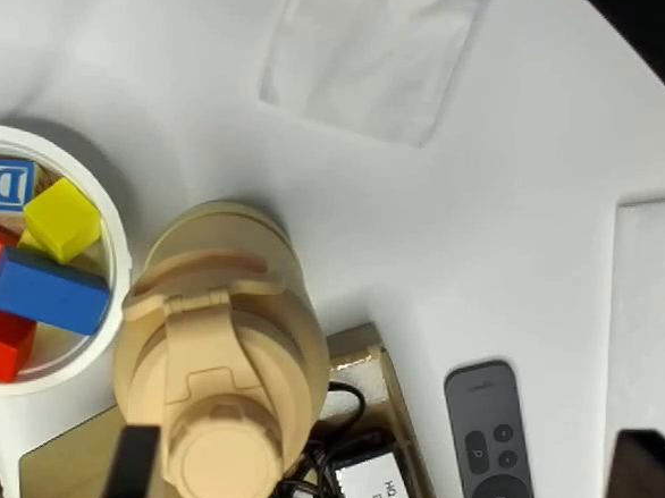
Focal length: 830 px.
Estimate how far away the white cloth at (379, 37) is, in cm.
46.9
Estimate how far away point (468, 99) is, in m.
0.492
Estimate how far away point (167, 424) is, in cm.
29.4
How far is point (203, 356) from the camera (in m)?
0.288
